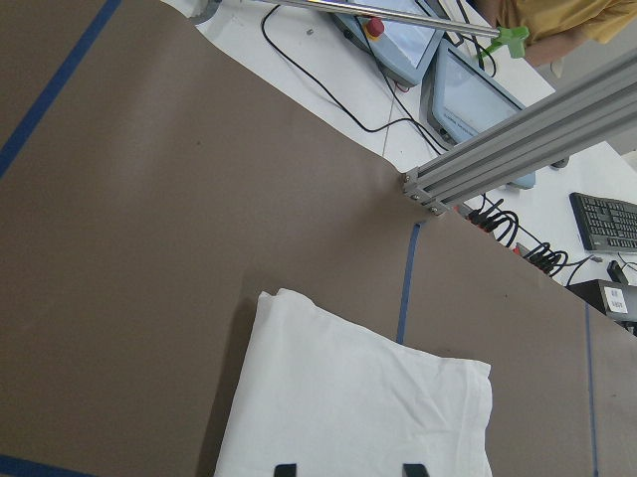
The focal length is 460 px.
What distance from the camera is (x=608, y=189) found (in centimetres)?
126.3

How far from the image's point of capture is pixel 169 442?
1.120 feet

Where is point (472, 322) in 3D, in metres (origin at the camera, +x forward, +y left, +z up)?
(0.590, -0.195, -0.104)

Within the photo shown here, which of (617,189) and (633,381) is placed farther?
(617,189)

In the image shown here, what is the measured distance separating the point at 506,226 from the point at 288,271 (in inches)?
22.43

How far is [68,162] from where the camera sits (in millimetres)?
359

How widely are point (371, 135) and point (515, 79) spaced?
0.57m

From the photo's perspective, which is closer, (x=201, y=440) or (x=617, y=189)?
(x=201, y=440)

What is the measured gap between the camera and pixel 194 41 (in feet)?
1.52

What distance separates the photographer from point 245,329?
0.40 m

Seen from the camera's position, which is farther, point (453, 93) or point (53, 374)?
point (453, 93)

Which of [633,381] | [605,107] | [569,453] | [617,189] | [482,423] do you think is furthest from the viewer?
[617,189]

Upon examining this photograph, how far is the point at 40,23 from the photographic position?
1.239 feet

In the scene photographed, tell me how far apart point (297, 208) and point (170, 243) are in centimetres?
14.1

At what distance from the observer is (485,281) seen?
0.63 meters

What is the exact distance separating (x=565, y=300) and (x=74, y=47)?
2.451 ft

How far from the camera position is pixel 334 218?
504 mm

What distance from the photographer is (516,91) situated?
109.0 centimetres

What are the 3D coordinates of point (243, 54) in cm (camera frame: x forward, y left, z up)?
(64.0, 10.4, 25.9)

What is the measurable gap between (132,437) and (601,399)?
70.2 cm

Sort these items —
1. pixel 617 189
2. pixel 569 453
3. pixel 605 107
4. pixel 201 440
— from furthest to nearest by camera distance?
pixel 617 189, pixel 569 453, pixel 605 107, pixel 201 440

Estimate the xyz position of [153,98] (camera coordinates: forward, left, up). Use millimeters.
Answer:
(418, 149, 129)

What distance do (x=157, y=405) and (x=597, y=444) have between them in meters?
0.65
